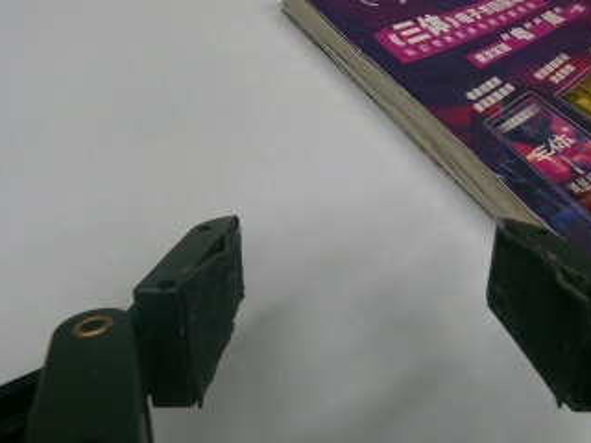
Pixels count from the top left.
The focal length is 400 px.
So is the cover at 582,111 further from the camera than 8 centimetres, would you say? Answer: Yep.
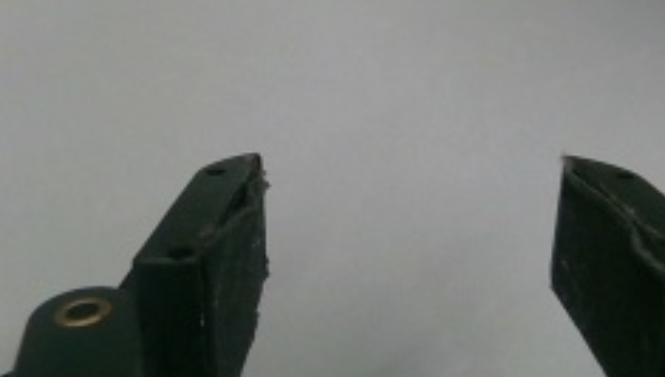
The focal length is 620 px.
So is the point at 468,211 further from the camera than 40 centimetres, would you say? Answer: Nope.
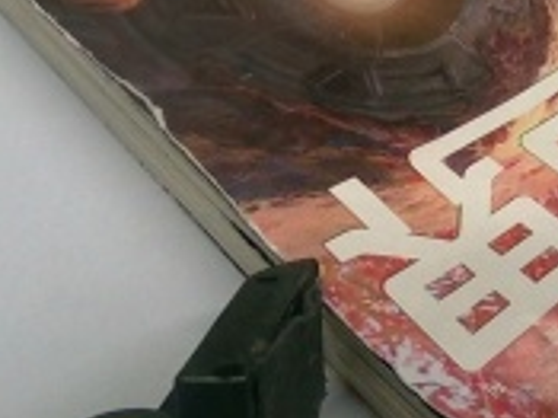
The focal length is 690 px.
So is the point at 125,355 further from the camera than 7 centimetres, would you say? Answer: Yep.
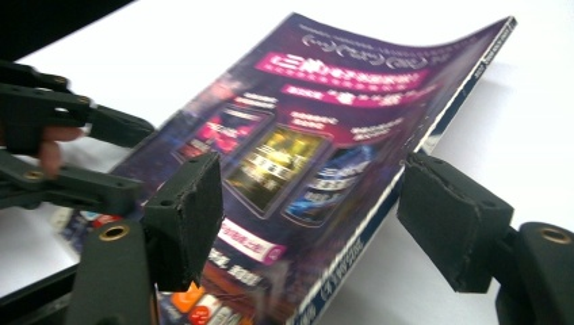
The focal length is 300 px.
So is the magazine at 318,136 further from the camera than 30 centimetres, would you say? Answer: Nope.
